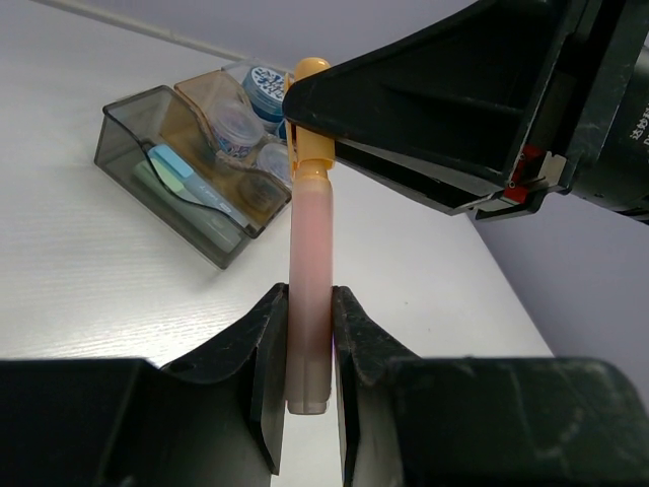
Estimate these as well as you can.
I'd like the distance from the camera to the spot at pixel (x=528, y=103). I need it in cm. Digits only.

11.8

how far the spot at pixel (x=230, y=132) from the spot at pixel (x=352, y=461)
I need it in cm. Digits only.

41.0

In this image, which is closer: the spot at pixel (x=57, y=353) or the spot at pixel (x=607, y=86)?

spot at pixel (x=607, y=86)

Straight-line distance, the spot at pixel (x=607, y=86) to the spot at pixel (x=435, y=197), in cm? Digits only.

6.8

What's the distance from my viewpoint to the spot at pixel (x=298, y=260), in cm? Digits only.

13.1

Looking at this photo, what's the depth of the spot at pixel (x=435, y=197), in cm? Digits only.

16.7

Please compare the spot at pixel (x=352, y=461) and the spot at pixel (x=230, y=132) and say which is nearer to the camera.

spot at pixel (x=352, y=461)

